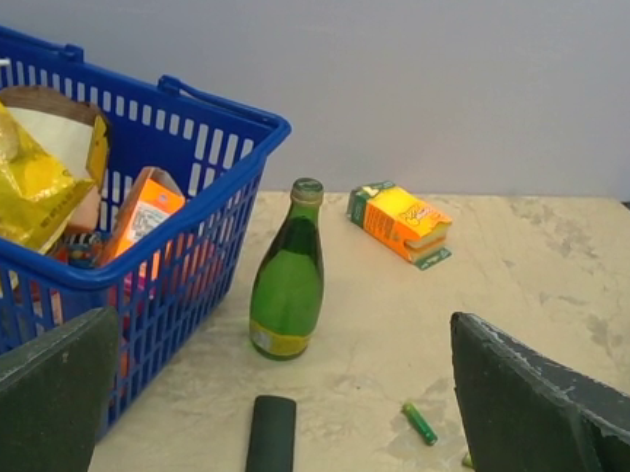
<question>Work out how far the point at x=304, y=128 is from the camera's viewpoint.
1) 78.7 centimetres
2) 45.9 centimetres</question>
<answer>1) 78.7 centimetres</answer>
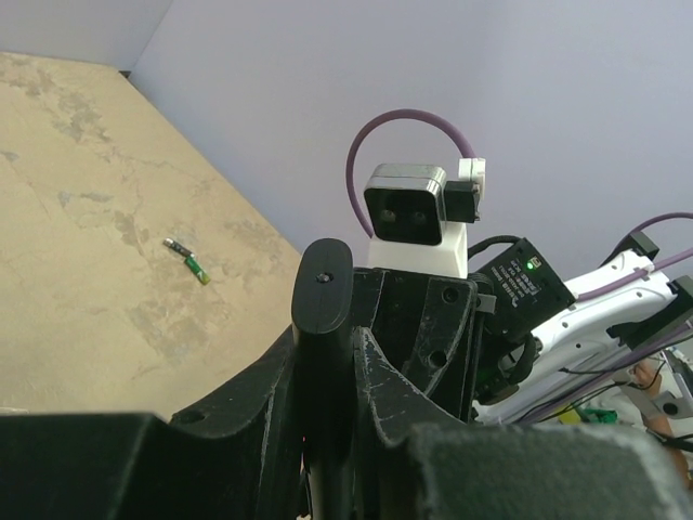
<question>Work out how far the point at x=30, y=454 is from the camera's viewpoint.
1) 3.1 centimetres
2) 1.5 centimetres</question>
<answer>1) 3.1 centimetres</answer>
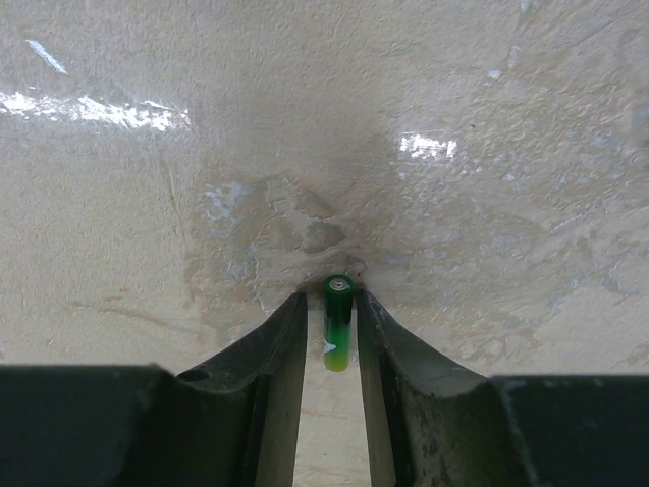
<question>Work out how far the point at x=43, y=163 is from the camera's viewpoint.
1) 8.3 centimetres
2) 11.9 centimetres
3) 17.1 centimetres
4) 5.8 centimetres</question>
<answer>2) 11.9 centimetres</answer>
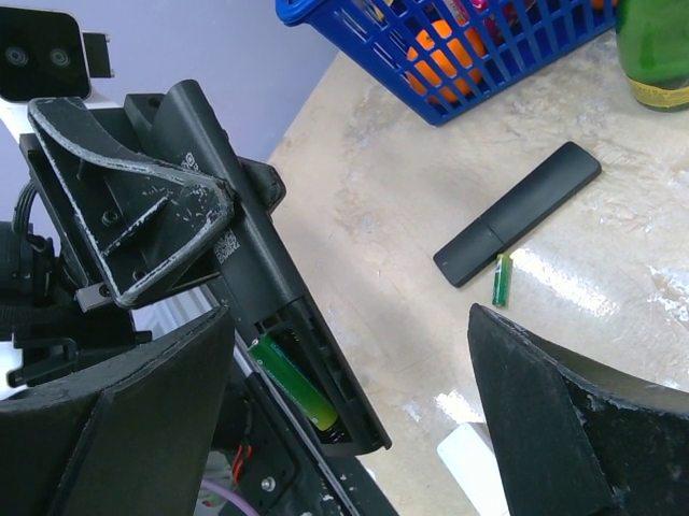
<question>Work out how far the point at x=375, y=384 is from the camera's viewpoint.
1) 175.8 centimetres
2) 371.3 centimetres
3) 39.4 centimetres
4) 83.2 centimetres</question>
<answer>3) 39.4 centimetres</answer>
